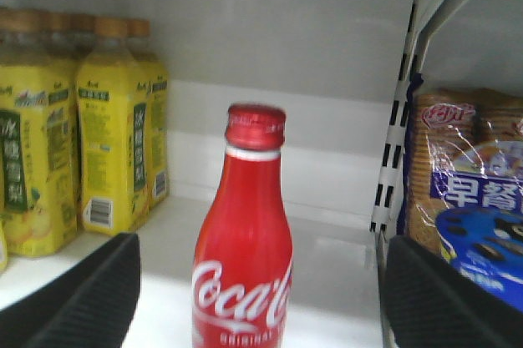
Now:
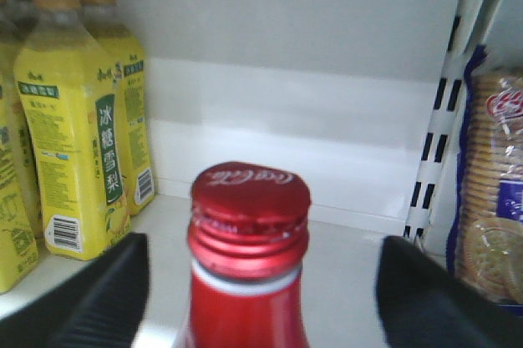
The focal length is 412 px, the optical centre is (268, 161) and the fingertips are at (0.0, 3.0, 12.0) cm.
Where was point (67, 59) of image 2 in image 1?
[117, 72]
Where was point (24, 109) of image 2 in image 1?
[79, 110]
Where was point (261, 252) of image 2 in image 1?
[261, 134]
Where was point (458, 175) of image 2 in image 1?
[404, 170]
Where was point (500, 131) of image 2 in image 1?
[431, 135]
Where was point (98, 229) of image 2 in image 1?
[126, 210]
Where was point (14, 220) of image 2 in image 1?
[64, 197]
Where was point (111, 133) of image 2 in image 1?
[141, 133]
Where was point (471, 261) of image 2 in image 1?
[414, 235]
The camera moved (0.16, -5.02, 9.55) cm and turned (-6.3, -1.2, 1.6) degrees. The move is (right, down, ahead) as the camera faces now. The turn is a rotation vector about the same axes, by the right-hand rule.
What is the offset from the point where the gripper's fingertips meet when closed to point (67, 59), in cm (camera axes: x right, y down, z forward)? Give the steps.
In image 1: (117, 72)
Lens distortion: small
With the camera's turn undone = (117, 72) rotated by (6.3, 1.2, -1.6) degrees = (119, 28)
Parallax in x = 119 - 67 = 52 px
Pixels from centre = 119 - 268 = -149 px
Depth = (focal length × move right - pixels from centre × move ahead) / parallax = (412 × 0.16 - (-149) × 9.55) / 52 = (65.92 - (-1422.95)) / 52 = 1488.87 / 52 = 28.6 cm
Right of the camera = (x - centre x) × depth / focal length = (67 - 268) × 28.6 / 412 = -14.0 cm
Down from the camera = (y - centre y) × depth / focal length = (59 - 161) × 28.6 / 412 = -7.1 cm
From the fingertips = (right, down, depth) - fingertips = (-14.0, -7.1, 28.6) - (0.0, 3.0, 12.0) = (-14.0, -10.1, 16.6) cm
Between the fingers? no
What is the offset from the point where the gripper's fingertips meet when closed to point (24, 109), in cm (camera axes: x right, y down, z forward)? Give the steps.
In image 1: (79, 110)
Lens distortion: small
With the camera's turn undone = (79, 110) rotated by (6.3, 1.2, -1.6) degrees = (84, 69)
Parallax in x = 84 - 24 = 60 px
Pixels from centre = 84 - 268 = -184 px
Depth = (focal length × move right - pixels from centre × move ahead) / parallax = (412 × 0.16 - (-184) × 9.55) / 60 = (65.92 - (-1757.2)) / 60 = 1823.12 / 60 = 30.4 cm
Right of the camera ≈ -17.8 cm
Down from the camera ≈ -3.8 cm
From the fingertips = (right, down, depth) - fingertips = (-17.8, -3.8, 30.4) - (0.0, 3.0, 12.0) = (-17.8, -6.8, 18.4) cm
Between the fingers? no
